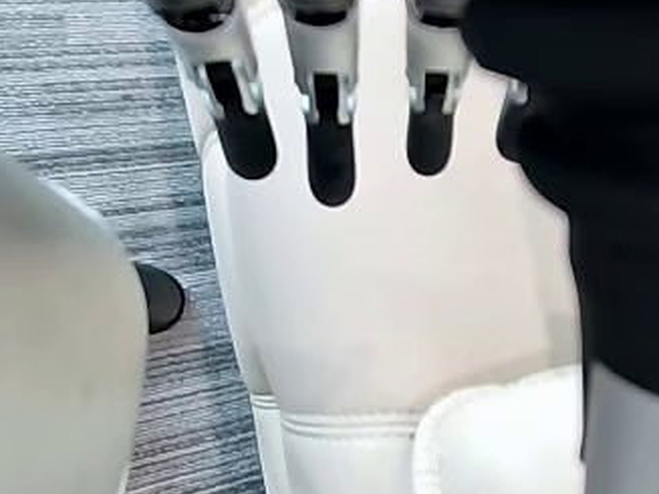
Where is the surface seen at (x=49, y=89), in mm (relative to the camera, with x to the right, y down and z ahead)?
(-253, -142, 603)

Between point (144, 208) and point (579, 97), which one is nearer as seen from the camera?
point (579, 97)

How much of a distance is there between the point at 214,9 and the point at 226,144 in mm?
42

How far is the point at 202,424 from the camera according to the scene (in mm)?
567

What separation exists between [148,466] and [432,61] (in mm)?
508

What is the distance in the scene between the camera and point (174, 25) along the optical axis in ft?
0.411

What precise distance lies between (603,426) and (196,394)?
0.545 meters

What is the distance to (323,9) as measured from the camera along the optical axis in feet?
0.390

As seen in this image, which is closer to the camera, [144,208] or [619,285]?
[619,285]

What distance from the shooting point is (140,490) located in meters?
0.546

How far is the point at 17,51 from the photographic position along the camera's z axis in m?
0.605

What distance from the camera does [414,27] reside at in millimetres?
134

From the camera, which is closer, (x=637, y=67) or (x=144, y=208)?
(x=637, y=67)

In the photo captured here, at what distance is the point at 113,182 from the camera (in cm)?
59.5

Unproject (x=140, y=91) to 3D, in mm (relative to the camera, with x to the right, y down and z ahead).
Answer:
(-178, -147, 620)

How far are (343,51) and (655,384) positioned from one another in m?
0.105

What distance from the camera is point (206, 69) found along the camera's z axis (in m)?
0.139

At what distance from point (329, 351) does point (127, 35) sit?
49.9cm

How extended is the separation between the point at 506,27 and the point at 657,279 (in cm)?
2.6

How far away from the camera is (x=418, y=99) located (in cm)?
15.5

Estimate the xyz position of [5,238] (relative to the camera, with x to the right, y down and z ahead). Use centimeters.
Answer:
(-8.6, -0.2, 17.5)
